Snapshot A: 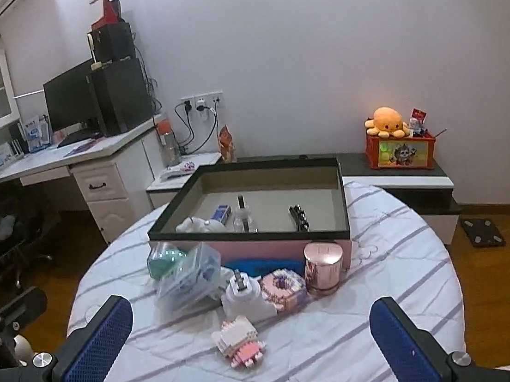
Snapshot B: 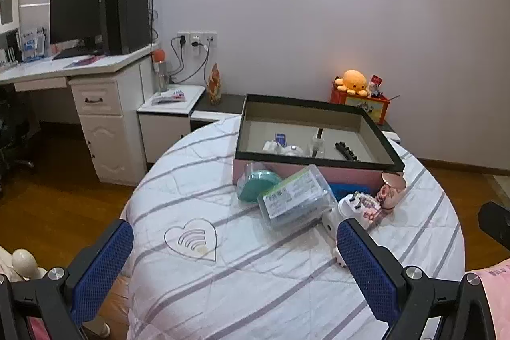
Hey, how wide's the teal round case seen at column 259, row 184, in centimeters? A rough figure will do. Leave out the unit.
6

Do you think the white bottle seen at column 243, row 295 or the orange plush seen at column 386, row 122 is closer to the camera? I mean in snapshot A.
white bottle

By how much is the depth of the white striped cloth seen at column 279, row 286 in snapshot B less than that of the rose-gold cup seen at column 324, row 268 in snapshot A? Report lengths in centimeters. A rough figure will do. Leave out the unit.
7

